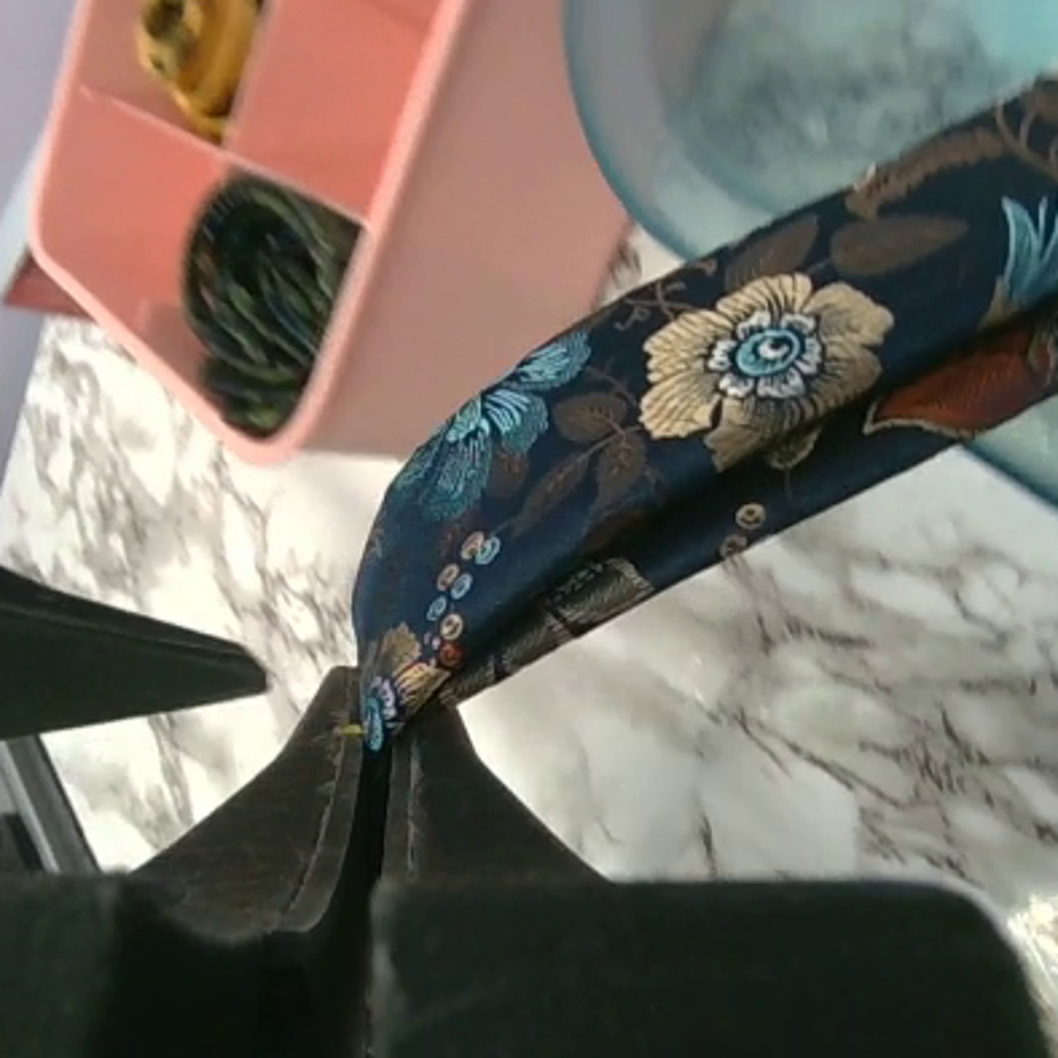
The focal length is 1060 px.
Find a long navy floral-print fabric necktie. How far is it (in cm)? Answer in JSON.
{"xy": [769, 379], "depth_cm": 10.1}
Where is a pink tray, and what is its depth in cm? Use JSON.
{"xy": [484, 224], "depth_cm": 24.8}
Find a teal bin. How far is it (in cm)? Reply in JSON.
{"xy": [763, 49], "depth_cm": 25.8}
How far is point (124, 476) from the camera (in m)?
0.525
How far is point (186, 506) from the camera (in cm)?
47.4
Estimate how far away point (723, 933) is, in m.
0.033
